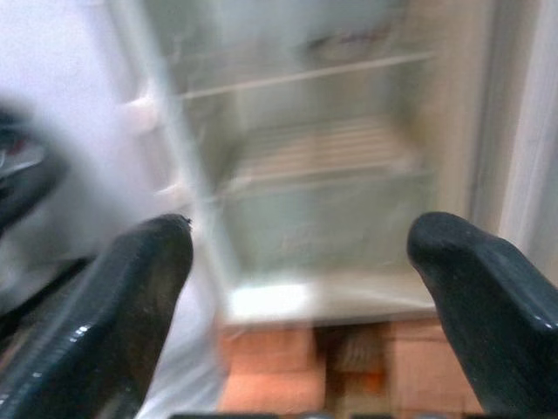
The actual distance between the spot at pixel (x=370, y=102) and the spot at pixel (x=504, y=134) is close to 42.2 cm.
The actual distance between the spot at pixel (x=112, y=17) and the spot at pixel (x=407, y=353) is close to 64.5 cm.
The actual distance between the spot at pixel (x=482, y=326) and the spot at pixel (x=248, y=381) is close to 74.3 cm.
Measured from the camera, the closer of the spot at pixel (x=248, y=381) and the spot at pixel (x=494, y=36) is the spot at pixel (x=494, y=36).
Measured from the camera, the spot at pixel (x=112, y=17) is 37.6 cm away.
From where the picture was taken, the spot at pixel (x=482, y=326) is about 7.2 cm away.
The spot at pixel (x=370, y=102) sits 78.8 cm from the camera.
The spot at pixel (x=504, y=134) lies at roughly 39.9 cm from the camera.
